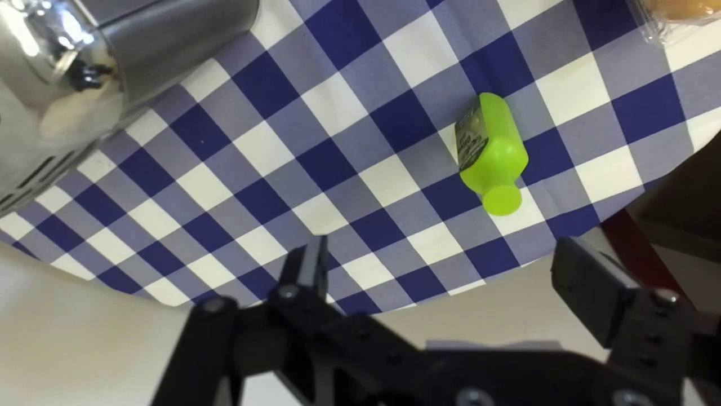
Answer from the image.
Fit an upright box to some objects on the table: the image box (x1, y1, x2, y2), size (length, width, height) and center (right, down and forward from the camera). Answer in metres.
- green bottle: [455, 92, 528, 216]; [0.042, 0.029, 0.121]; [0.087, -0.042, 0.285] m

